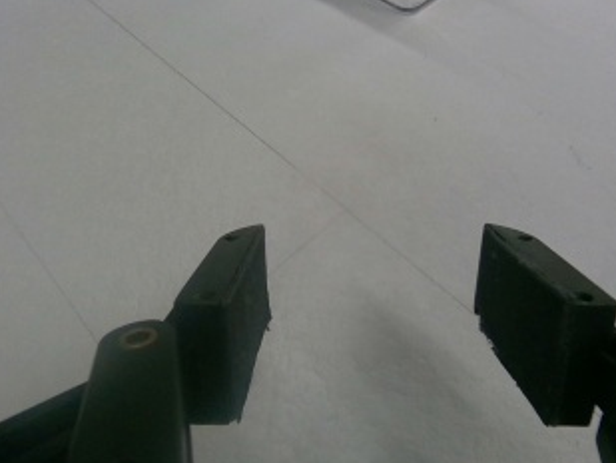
The camera depth at the spot at (429, 294) is 144 millimetres.
In camera coordinates, the spot at (158, 128) has a depth of 191 millimetres.
Looking through the camera, the spot at (166, 244) is about 161 millimetres away.
Between the spot at (341, 312) and the spot at (495, 60), the more distant from the lens is the spot at (495, 60).
The distance between the camera and the spot at (339, 198) comes out to 166 millimetres.
Taking depth into account, the spot at (158, 128) and the spot at (166, 244) are 59 millimetres apart.
Along the camera's viewing axis, the spot at (30, 302) is 152 millimetres out.
Between the spot at (339, 198) and the spot at (495, 60), the distance is 110 millimetres.
